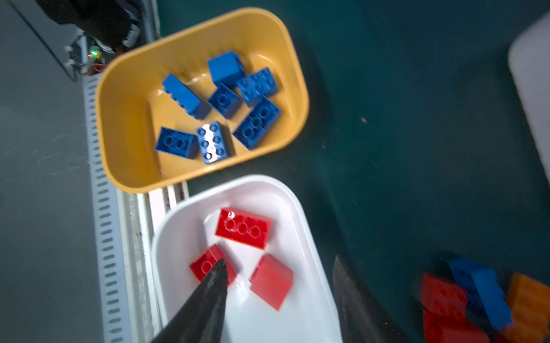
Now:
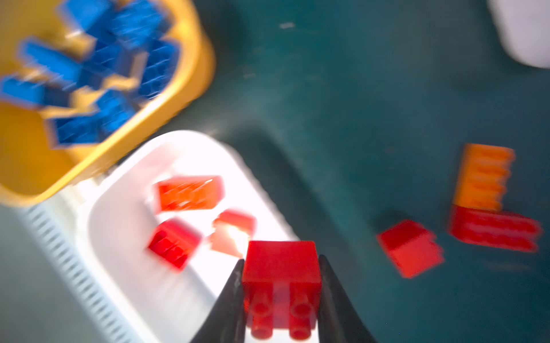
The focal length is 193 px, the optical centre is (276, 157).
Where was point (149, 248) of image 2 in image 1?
[191, 265]
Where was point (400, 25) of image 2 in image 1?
[457, 149]
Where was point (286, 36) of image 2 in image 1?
[361, 128]
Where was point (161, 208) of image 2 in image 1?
[216, 232]
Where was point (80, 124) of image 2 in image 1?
[181, 139]
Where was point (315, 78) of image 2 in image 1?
[378, 167]
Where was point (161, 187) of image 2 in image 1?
[222, 213]
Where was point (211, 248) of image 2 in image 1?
[249, 288]
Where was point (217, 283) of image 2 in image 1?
[236, 327]
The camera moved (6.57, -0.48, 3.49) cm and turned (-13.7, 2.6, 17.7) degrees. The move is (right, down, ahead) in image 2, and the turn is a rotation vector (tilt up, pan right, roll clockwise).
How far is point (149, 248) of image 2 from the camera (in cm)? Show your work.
Same point in image 1: (191, 265)
Lens distortion: small, but non-square pixels can throw off triangulation
Depth by eye ≈ 21.8 cm
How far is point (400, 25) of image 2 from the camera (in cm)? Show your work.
Same point in image 1: (457, 149)
Lens distortion: small, but non-square pixels can throw off triangulation
Depth by eye ≈ 19.7 cm
